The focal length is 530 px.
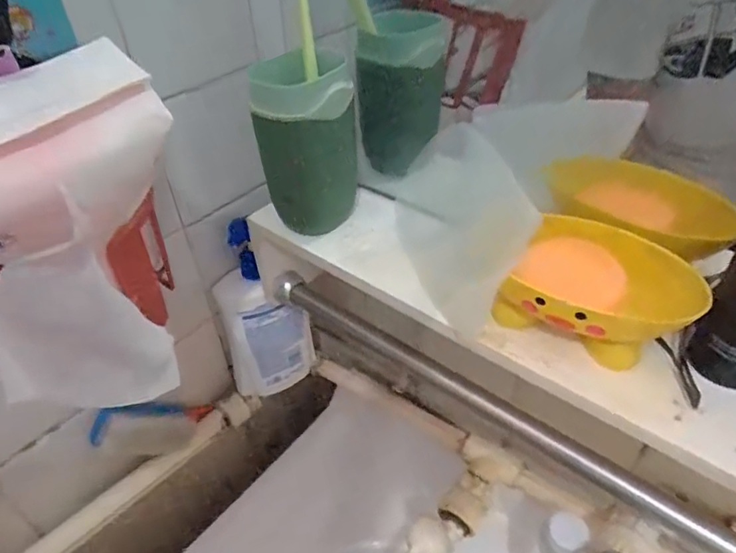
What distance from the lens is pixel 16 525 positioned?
0.431m

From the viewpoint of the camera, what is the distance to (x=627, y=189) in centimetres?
36.1

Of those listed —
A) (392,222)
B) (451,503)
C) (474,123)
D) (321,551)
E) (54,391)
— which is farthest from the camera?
(321,551)

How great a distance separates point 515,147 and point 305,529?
1.472ft

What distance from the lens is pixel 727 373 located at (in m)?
0.278

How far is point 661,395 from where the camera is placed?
28.1cm

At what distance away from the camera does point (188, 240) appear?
0.474 m

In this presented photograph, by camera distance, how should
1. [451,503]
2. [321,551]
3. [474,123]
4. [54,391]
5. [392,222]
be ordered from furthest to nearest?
[321,551], [451,503], [392,222], [474,123], [54,391]

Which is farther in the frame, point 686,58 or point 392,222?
point 686,58

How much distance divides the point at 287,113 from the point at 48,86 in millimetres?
148

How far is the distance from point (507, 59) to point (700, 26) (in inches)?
11.39

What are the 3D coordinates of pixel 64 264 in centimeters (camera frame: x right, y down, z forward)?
(-13.0, -0.5, 22.5)

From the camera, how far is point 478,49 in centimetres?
53.7

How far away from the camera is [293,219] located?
1.363ft

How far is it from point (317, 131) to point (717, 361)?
27.0 cm

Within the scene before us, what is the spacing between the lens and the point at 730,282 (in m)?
0.266

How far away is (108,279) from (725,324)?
1.026 ft

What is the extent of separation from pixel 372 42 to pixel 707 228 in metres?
0.293

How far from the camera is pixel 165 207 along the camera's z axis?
1.414 ft

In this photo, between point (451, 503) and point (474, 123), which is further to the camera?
point (451, 503)

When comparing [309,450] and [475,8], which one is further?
[309,450]

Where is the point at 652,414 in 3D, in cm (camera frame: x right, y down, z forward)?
(15.0, 7.2, 27.7)

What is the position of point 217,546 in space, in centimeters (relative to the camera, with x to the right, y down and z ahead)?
(-15.6, 27.9, 54.6)
